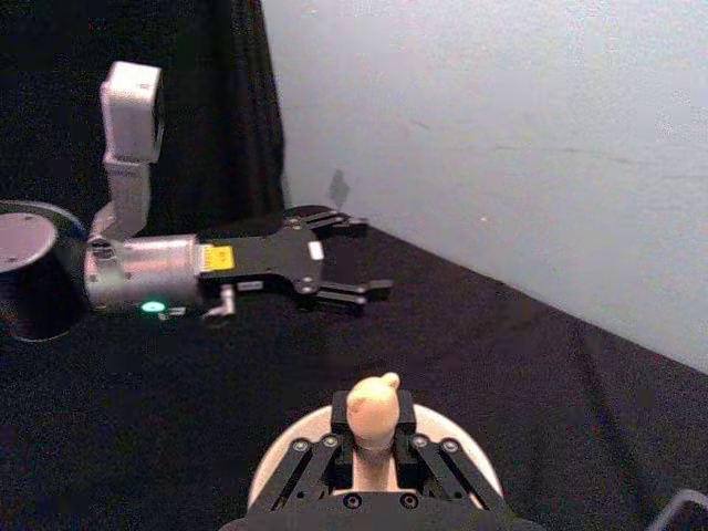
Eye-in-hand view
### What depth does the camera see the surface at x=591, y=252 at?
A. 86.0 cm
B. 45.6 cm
B

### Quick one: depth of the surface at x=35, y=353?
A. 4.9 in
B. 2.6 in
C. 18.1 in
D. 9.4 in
C

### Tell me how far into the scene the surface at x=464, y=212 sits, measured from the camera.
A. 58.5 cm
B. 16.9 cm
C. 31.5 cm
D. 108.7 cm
A

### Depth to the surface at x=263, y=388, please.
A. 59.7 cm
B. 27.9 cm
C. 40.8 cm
C

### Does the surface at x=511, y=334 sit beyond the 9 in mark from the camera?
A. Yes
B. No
A

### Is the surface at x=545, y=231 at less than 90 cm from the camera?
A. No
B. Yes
B

